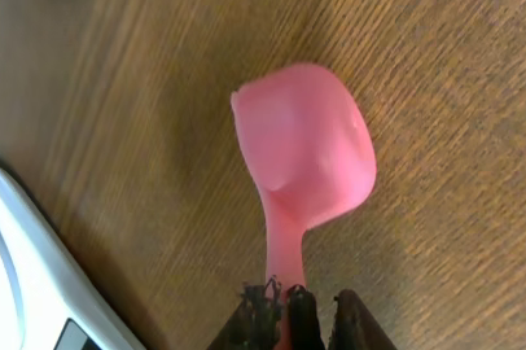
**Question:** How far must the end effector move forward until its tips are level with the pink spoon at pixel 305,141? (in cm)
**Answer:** I'd say 4.3 cm.

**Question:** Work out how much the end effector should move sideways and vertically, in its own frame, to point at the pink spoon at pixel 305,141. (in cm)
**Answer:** The sideways and vertical offset from the gripper's axis to the pink spoon at pixel 305,141 is 0.1 cm left and 2.3 cm up.

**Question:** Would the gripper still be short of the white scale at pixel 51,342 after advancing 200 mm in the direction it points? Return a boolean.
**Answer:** False

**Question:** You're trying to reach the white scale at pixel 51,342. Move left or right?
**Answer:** Left.

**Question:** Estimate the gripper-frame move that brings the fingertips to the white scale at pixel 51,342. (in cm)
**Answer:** You'd move 14.6 cm left, 12.3 cm down and 9.7 cm forward.

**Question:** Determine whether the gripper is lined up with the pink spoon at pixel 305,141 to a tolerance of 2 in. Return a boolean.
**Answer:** True

